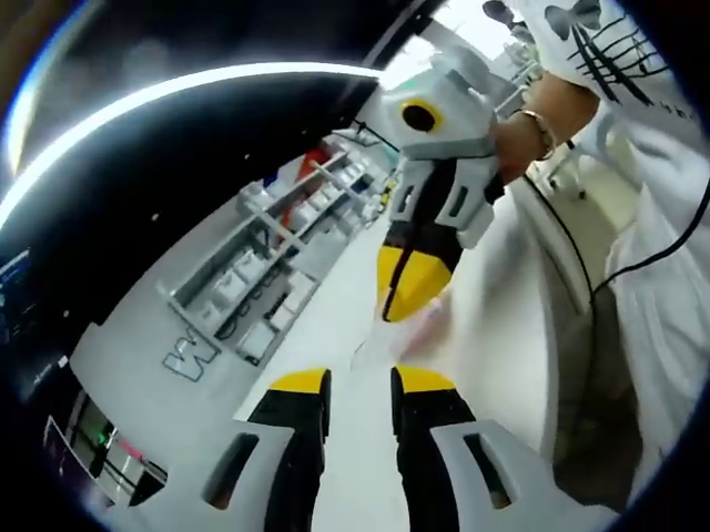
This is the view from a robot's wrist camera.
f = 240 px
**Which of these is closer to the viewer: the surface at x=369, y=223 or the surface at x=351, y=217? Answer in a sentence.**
It looks like the surface at x=369, y=223 is nearer.

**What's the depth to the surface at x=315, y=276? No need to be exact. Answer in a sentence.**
It's about 152 cm away.

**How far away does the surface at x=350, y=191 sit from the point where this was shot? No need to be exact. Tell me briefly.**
Around 373 cm.

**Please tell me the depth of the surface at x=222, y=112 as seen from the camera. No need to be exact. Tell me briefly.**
Looks like 194 cm.

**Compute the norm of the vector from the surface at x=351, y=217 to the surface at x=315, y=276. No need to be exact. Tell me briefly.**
Roughly 241 cm in a straight line.

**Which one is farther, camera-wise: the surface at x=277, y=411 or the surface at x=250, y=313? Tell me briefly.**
The surface at x=250, y=313, by depth.

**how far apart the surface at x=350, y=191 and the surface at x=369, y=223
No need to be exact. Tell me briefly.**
Approximately 261 cm.

